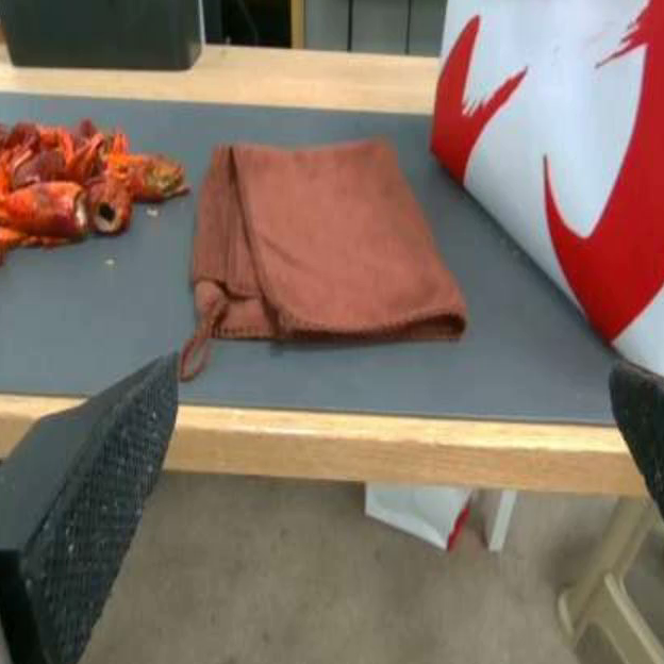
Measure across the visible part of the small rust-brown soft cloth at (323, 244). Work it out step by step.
Actual span ≈ 15.3 cm
Edge pixels: (193, 264), (428, 228)
Span in the image = √((428 − 193)² + (264 − 228)²) = 238 px
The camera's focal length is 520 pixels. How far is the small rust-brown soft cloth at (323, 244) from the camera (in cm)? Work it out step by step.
Distance = focal length × actual span / span in the image = 520 × 15.3 / 238 = 33.4 cm
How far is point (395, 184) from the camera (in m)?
0.390
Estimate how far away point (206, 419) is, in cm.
23.6
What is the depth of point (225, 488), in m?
1.194
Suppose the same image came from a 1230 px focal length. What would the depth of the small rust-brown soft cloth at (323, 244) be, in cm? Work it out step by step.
Distance = focal length × actual span / span in the image = 1230 × 15.3 / 238 = 79.1 cm
